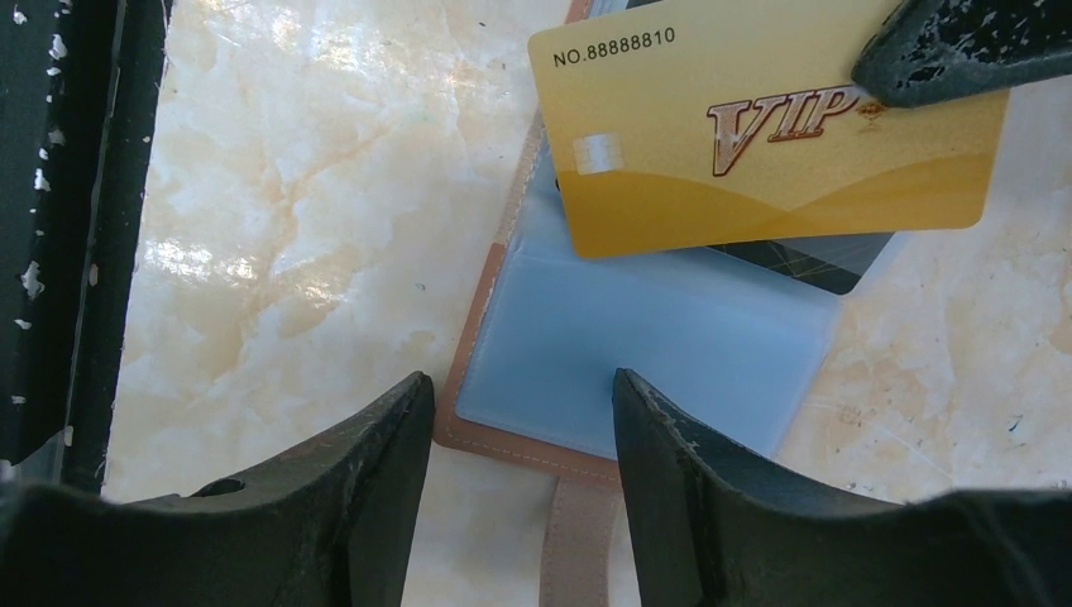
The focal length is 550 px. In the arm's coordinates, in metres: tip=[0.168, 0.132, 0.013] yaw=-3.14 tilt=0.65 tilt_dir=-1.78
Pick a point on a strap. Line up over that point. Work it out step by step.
Strap: pixel (585, 505)
Going straight down, the gripper lands at: (522, 382)
Gap right in the image ≈ 0.020 m
Gap up in the image ≈ -0.041 m
Image right, in the arm's axes = (cos(yaw), sin(yaw)) = (cos(-3.14), sin(-3.14)) = (-1.000, -0.002)
Image up, in the arm's axes = (-sin(yaw), cos(yaw)) = (0.002, -1.000)
Move = gap right * image right + gap up * image up = 0.020 * (-1.000, -0.002) + (-0.041) * (0.002, -1.000) = (-0.020, 0.041) m
Target = tip + move = (0.168, 0.132) + (-0.020, 0.041) = (0.148, 0.173) m
Distance to move = sqrt((-0.020)^2 + 0.041^2) = 0.046 m
Lined up before moving (within 0.02 m)? 0.046 >= 0.02, so no
